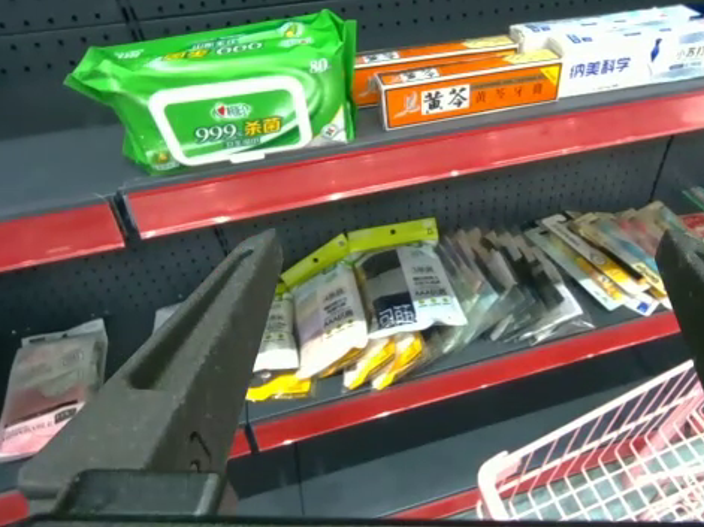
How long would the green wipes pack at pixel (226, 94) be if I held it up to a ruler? 183 millimeters.
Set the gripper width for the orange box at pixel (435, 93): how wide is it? 48 millimeters
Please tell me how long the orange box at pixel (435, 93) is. close to 178 millimeters
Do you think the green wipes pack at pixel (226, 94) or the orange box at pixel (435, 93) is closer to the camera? The green wipes pack, by the look of it.
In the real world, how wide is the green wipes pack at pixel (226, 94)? About 100 millimeters, judging by the image.
